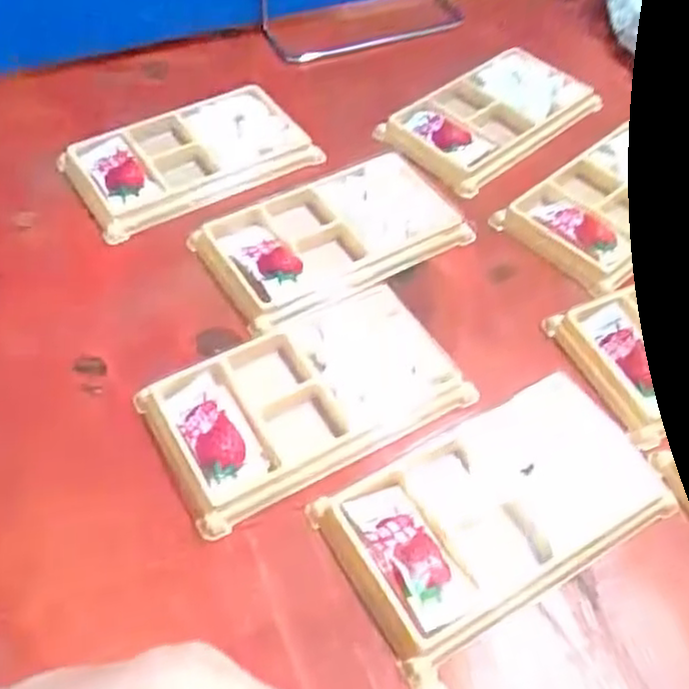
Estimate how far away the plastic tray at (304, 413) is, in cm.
32.9
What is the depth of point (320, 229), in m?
0.389
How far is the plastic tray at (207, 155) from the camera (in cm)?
43.0
